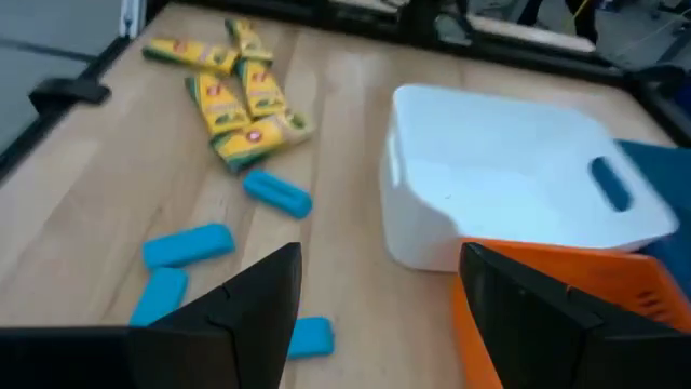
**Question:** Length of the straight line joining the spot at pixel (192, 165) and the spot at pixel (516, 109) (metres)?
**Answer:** Around 0.292 m, point to point.

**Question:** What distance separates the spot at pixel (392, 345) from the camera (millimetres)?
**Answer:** 231 mm.

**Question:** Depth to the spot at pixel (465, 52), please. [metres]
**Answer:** 0.527 m, roughly.

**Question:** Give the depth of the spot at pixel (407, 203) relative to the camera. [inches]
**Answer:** 9.5 in from the camera.

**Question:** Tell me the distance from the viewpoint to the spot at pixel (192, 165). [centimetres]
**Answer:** Approximately 30.0 cm.

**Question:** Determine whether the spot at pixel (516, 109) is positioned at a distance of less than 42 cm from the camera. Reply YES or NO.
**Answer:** YES

